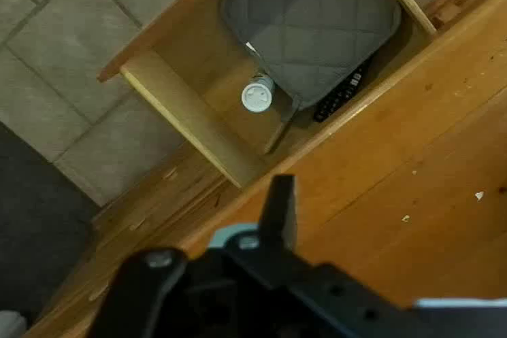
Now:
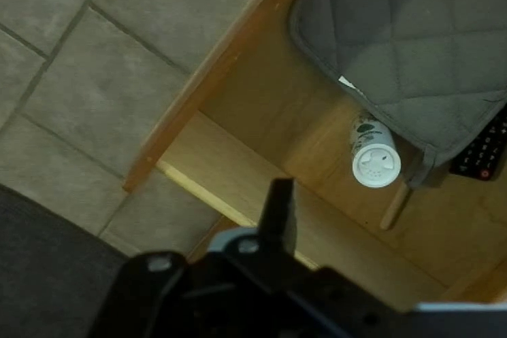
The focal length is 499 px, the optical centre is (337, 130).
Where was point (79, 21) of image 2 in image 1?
out of view
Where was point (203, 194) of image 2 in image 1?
[146, 93]
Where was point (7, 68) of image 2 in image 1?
[2, 7]
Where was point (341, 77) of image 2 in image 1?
[247, 42]
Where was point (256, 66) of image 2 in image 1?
[196, 27]
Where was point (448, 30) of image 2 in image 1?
[316, 25]
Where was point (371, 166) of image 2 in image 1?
[253, 98]
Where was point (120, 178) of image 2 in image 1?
[81, 115]
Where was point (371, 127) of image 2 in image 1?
[260, 76]
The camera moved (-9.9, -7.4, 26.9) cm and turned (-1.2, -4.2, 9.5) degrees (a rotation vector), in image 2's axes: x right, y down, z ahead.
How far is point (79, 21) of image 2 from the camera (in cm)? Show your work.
In image 1: out of view, so can't triangulate
Estimated depth ≈ 104.9 cm
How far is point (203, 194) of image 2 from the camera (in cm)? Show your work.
In image 1: (146, 93)
Lens distortion: small
With the camera's turn undone = (146, 93) rotated by (1.2, 4.2, -9.5) degrees = (182, 112)
Parallax in y = 112 - 194 = -82 px
Pixels from centre = 112 - 130 = -18 px
Depth = (focal length × move down - pixels from centre × move ahead) / parallax = (499 × (-7.4) - (-18) × 26.9) / (-82) = (-3692.6 - (-484.2)) / (-82) = -3208.4 / (-82) = 39.1 cm
